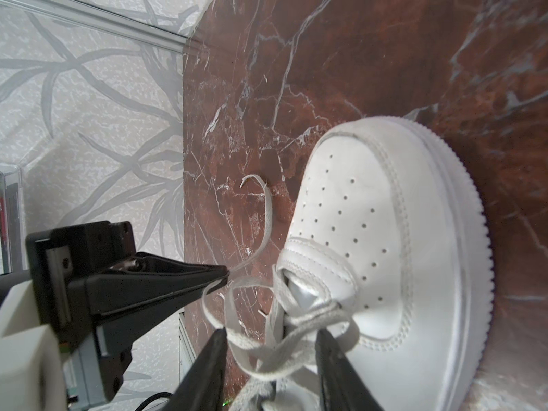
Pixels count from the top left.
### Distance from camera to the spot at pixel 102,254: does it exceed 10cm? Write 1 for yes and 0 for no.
1

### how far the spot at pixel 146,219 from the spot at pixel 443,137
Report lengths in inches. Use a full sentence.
distance from the spot at pixel 146,219 to the spot at pixel 443,137 is roughly 26.8in

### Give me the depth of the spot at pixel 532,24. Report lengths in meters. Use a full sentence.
Seen from the camera, the spot at pixel 532,24 lies at a depth of 0.100m.

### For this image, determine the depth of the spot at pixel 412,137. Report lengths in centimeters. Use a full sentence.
The depth of the spot at pixel 412,137 is 11.0cm.

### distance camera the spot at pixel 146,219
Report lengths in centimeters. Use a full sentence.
The camera sees the spot at pixel 146,219 at a depth of 63.6cm.

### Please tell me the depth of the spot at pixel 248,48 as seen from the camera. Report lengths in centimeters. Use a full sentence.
Relative to the camera, the spot at pixel 248,48 sits at a depth of 29.5cm.

